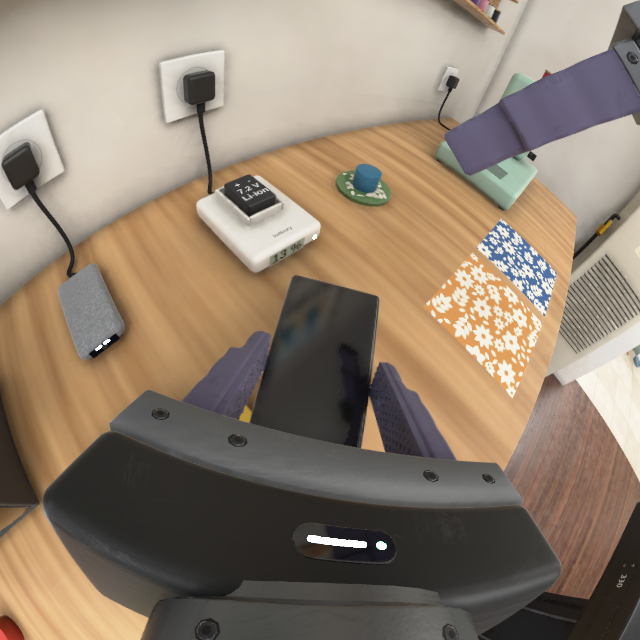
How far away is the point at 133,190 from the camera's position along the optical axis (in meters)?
0.309

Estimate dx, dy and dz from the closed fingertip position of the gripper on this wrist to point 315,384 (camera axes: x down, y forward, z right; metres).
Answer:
(0.011, -0.007, -0.004)

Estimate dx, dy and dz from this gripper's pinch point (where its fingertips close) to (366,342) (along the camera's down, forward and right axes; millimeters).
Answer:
(-13, 13, 31)

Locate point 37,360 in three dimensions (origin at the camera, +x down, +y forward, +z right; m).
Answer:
(0.044, 0.208, -0.310)

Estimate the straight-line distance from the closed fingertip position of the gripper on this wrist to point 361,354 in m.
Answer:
0.029

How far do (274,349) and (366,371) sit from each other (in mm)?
62

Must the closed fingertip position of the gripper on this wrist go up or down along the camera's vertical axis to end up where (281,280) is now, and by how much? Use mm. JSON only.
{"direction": "up", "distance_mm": 71}

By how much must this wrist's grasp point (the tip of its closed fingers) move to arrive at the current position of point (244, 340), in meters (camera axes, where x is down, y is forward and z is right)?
(-0.009, 0.085, -0.073)

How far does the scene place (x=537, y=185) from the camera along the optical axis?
2.165 feet

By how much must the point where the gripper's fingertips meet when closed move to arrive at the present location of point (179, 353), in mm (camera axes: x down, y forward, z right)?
(3, 67, -133)

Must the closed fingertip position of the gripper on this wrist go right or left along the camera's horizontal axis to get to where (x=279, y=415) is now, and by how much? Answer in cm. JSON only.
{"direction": "left", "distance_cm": 2.5}

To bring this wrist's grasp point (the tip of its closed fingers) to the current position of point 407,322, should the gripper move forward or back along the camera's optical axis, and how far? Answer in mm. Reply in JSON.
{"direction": "forward", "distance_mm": 128}

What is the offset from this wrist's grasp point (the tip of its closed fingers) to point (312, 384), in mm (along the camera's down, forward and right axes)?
(11, -7, -6)

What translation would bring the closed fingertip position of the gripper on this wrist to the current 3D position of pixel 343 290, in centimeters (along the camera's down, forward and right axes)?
(-5.1, 3.1, 1.7)

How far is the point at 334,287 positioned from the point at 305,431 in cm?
10.6

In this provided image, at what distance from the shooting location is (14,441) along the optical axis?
16.1 centimetres

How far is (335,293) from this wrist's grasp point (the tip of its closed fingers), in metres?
0.057

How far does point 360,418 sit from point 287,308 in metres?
0.088

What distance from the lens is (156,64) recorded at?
19.6cm

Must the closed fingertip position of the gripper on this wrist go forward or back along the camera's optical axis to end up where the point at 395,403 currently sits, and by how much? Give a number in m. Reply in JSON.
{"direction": "back", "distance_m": 0.049}
